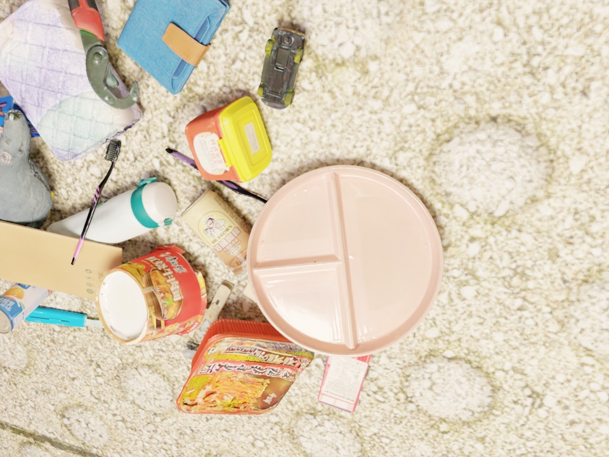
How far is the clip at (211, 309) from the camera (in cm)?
88.8
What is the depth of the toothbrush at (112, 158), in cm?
81.9
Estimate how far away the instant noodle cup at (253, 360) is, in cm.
84.9
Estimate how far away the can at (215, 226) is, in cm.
78.5
